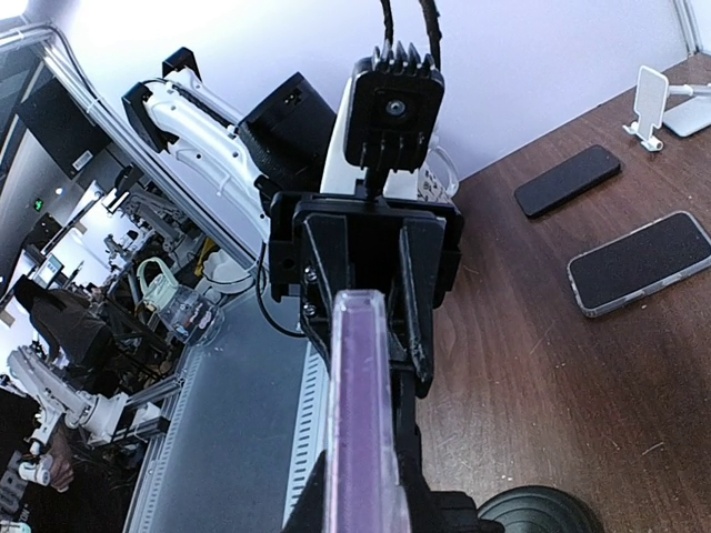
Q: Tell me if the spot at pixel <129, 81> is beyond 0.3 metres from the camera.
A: Yes.
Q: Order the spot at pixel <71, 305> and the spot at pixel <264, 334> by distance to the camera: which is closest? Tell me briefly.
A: The spot at pixel <264, 334> is closest.
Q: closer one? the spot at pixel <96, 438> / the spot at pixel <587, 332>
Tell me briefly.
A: That's the spot at pixel <587, 332>.
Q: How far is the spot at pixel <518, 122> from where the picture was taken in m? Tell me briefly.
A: It's 0.575 metres away.
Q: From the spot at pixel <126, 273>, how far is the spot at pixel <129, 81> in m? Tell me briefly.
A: Around 3.292 metres.
